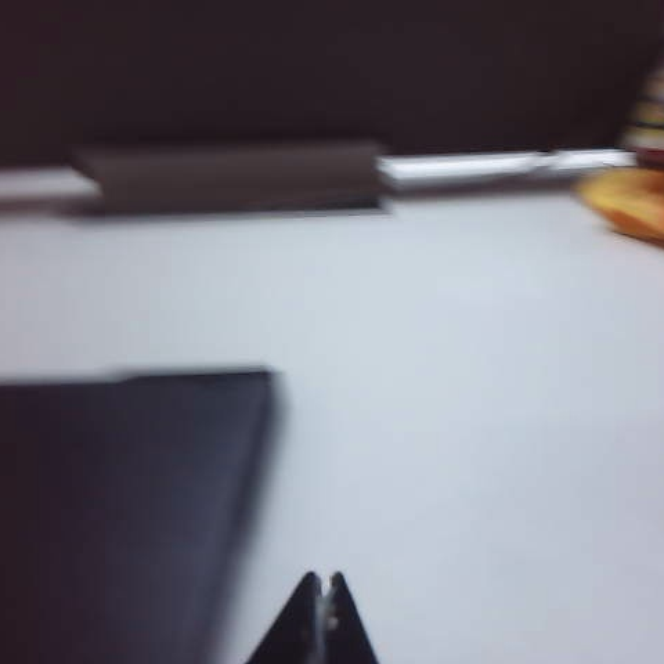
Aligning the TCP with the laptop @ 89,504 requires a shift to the left.
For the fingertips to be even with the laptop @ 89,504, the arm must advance 147 mm.
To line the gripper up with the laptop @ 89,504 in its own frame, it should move 131 mm to the left and 145 mm down.
